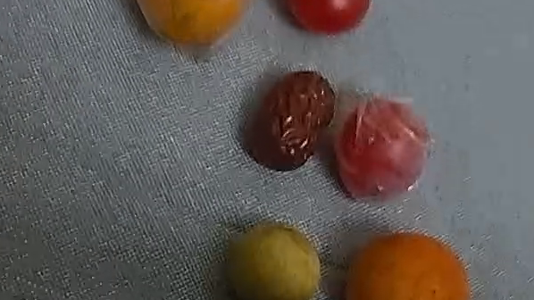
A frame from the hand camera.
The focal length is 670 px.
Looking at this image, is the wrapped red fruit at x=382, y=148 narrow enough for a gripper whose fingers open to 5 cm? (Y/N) Y
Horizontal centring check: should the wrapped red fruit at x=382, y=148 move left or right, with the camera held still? left
